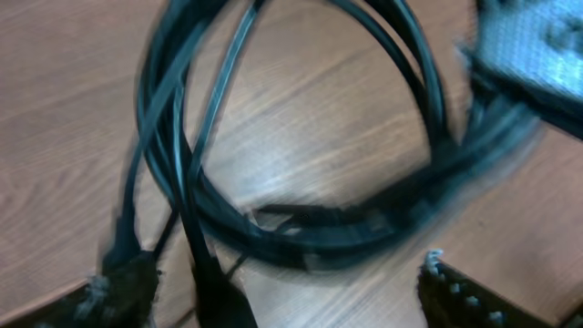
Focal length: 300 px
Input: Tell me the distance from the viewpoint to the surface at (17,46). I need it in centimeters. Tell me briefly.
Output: The camera is separated from the surface at (17,46) by 37.8cm.
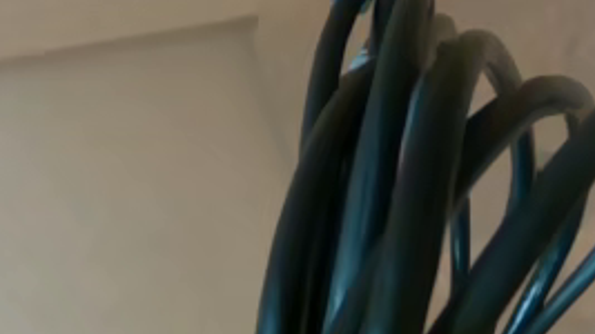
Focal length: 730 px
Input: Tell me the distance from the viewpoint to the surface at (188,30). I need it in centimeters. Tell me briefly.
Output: The camera is separated from the surface at (188,30) by 105.9cm.
